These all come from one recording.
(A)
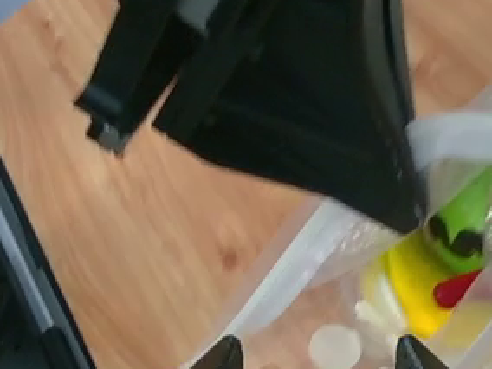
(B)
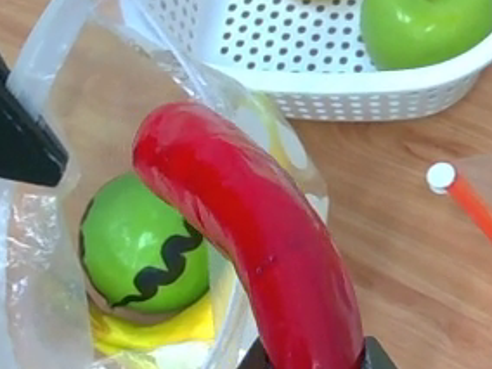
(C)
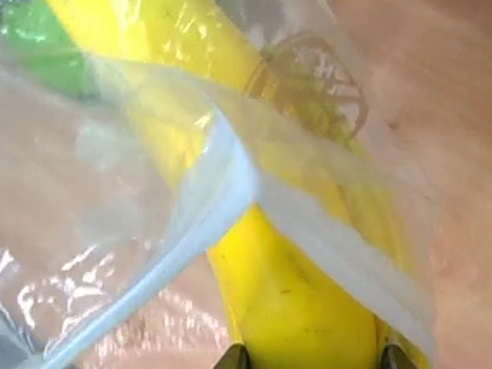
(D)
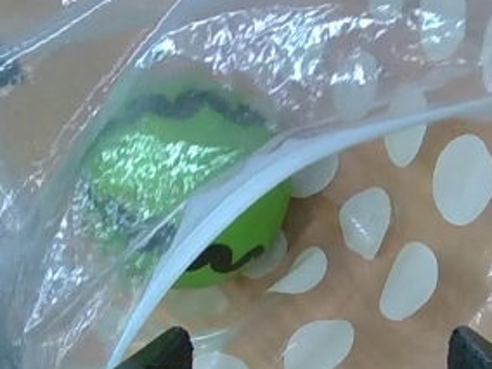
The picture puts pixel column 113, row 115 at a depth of 237 mm.
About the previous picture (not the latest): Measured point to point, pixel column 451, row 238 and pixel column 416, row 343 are 154 mm apart.
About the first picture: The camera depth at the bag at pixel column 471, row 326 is 222 mm.
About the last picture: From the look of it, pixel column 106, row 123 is 237 mm from the camera.
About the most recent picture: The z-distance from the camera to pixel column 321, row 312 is 267 mm.
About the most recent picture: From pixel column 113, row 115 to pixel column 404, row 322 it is 127 mm.
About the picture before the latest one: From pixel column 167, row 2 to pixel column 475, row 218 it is 188 mm.
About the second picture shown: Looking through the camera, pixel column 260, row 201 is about 134 mm away.
